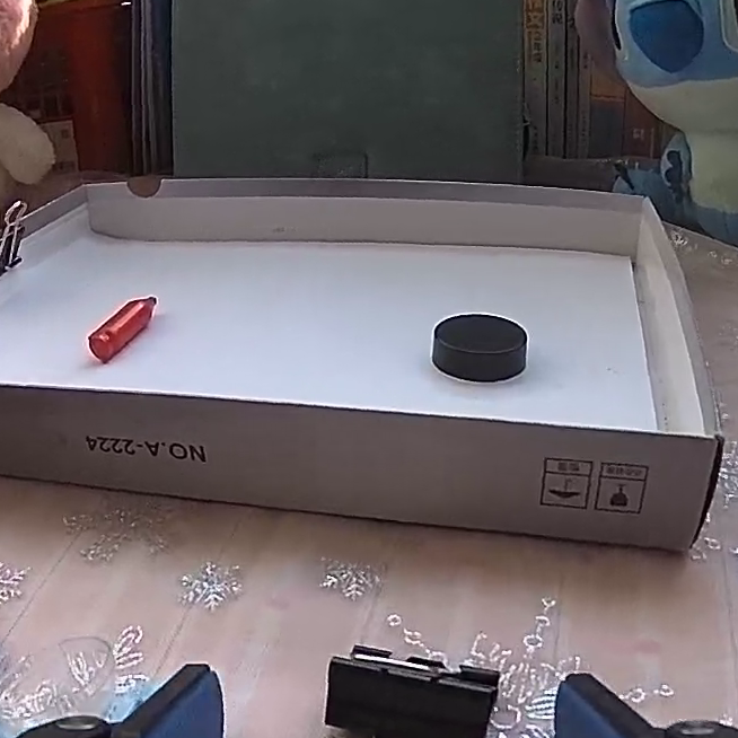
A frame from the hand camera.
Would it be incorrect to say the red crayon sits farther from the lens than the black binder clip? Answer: No
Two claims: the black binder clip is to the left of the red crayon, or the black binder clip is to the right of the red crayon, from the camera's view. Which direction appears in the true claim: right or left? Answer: Right
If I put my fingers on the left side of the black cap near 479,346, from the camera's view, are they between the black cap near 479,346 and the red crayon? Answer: Yes
